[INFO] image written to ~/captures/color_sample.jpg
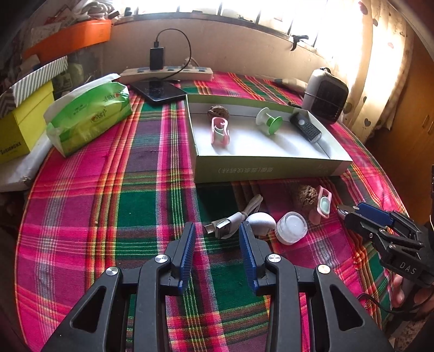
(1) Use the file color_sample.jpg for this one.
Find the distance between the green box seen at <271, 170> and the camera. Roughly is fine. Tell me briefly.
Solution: Estimated at 170 millimeters.
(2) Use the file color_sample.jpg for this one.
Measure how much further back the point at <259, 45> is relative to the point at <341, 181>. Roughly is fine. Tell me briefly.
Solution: Around 225 millimeters, I think.
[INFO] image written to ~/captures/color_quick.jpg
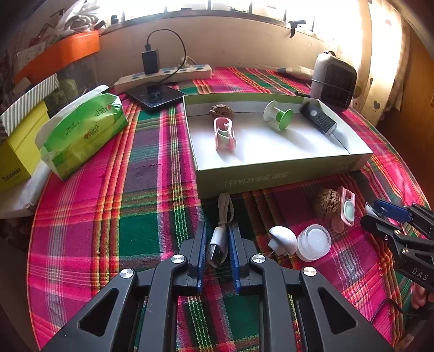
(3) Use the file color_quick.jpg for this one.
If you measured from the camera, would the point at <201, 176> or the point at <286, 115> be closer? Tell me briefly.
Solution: Pretty sure it's the point at <201, 176>.
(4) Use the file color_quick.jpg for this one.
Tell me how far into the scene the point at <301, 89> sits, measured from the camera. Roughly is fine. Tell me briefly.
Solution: 372 millimeters from the camera.
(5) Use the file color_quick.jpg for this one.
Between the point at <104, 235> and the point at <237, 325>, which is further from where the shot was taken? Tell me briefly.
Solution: The farther one is the point at <104, 235>.
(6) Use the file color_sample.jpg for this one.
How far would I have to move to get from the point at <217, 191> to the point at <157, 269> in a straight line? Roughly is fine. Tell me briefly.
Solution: 105 millimeters or so.
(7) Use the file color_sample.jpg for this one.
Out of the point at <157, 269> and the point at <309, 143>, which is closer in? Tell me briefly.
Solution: That's the point at <157, 269>.
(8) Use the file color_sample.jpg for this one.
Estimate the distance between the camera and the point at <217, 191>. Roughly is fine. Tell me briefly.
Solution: Depth: 164 millimeters.
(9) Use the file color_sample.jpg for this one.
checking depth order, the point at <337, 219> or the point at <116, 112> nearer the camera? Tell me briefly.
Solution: Going with the point at <337, 219>.
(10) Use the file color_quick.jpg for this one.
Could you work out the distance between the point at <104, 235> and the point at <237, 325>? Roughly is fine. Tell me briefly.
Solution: My estimate is 129 millimeters.
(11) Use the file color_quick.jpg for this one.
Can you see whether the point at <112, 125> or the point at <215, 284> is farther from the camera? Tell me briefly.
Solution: The point at <112, 125>, by depth.
